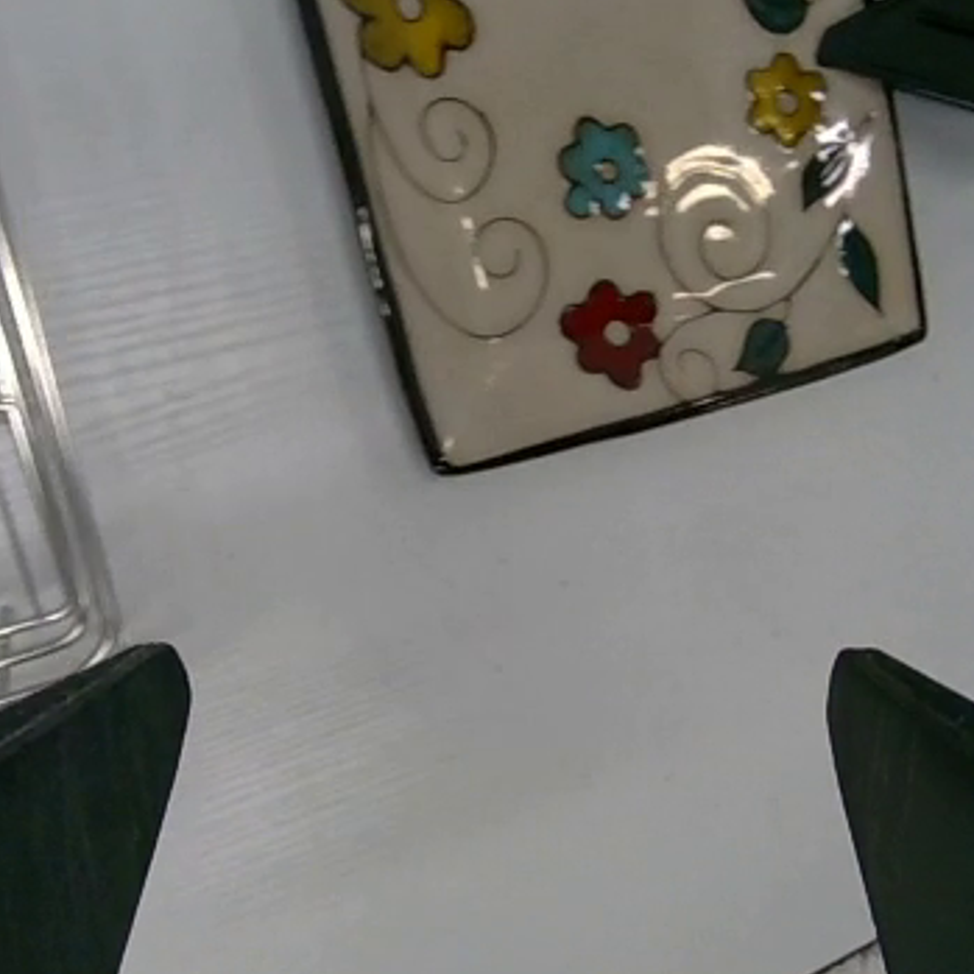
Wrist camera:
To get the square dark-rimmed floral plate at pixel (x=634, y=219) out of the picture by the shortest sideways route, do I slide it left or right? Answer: Right
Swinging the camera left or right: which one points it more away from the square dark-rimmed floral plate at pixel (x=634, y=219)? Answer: Left
